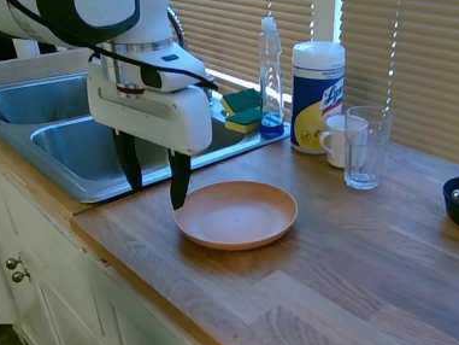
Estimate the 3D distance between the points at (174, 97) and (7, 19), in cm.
17.3
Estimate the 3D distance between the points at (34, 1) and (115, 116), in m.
0.207
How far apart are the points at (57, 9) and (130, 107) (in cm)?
17.9
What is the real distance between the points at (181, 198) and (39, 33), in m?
0.260
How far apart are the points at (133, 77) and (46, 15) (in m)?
0.122
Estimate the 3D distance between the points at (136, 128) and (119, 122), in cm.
3.3
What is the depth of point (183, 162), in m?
0.613
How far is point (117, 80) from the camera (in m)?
0.553
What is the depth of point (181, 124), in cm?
55.7
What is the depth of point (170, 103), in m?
0.547
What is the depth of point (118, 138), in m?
0.655
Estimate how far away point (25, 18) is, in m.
0.448
